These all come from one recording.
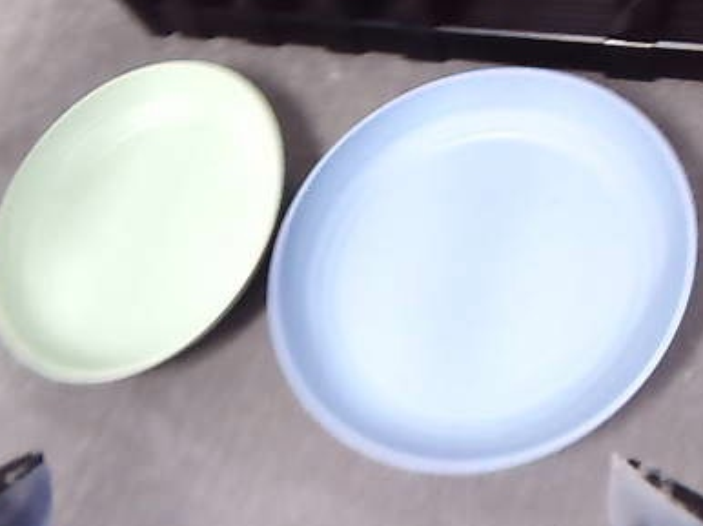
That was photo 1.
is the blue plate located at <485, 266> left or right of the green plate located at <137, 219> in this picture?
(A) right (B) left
(A)
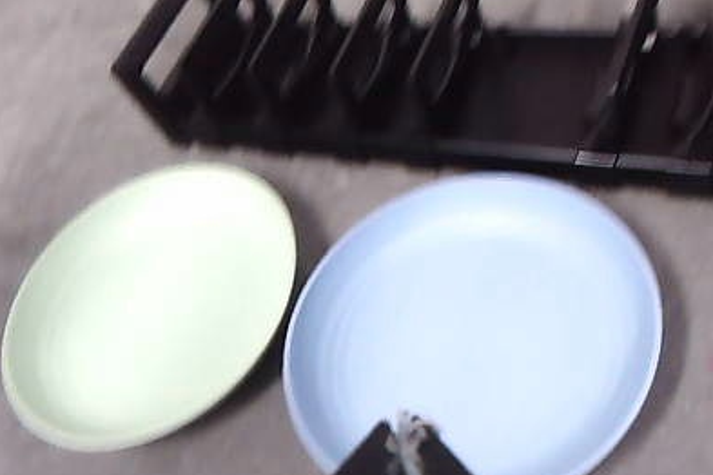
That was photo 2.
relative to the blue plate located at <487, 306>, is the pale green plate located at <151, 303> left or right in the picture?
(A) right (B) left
(B)
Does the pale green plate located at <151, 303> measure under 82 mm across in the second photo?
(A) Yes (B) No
(B)
